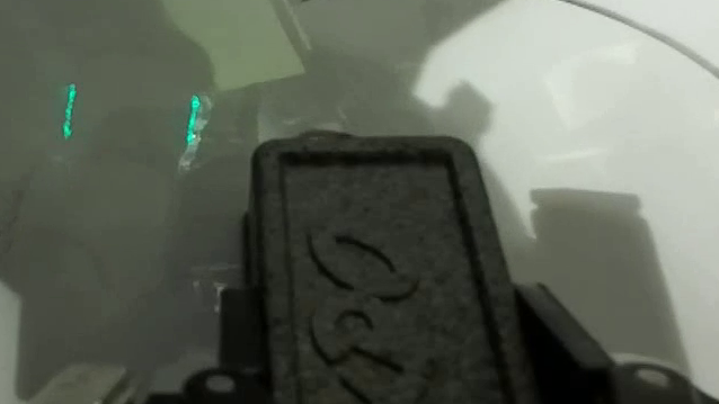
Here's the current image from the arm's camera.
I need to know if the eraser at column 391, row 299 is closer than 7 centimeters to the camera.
no
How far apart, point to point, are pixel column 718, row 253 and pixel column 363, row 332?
9.9 centimeters
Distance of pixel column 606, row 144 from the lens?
22.3 centimeters
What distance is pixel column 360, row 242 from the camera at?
16.3 centimeters
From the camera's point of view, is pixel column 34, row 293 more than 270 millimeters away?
no
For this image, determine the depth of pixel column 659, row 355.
19.1 centimeters
